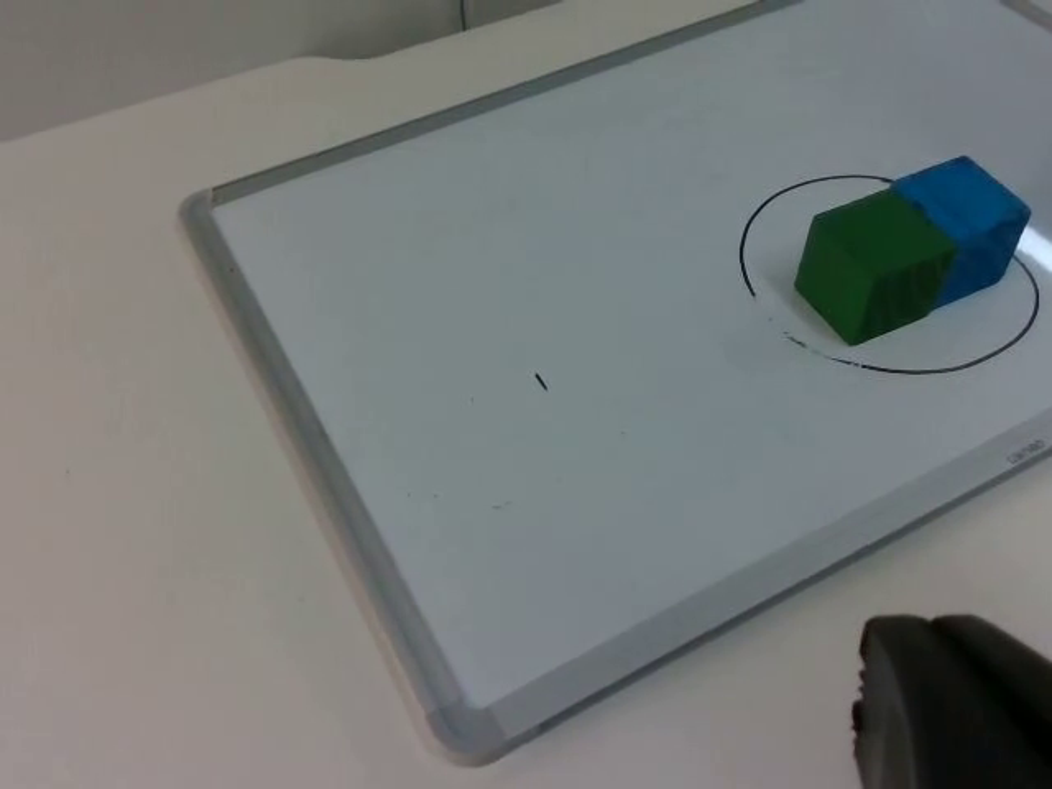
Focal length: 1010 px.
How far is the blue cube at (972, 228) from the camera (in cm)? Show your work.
Physical size ≈ 6.9 cm
Edges: (948, 161), (992, 284)
Size in pixels = √((992 - 948)² + (284 - 161)²) = 131 px
Depth = focal length × physical size / size in pixels = 1010 × 6.9 / 131 = 53.2 cm
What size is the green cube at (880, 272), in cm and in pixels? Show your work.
Physical size ≈ 7.6 cm
Edges: (822, 214), (924, 316)
Size in pixels = √((924 - 822)² + (316 - 214)²) = 144 px
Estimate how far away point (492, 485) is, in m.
0.469
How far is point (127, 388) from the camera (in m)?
0.520
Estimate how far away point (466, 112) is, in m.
0.666
